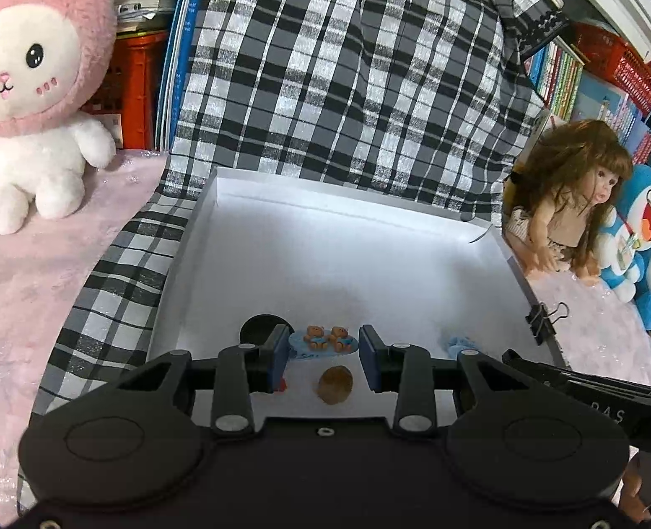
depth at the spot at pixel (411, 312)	9 inches
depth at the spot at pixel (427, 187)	13 inches
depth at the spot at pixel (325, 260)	10 inches
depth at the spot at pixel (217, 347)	7 inches
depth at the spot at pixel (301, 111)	10 inches
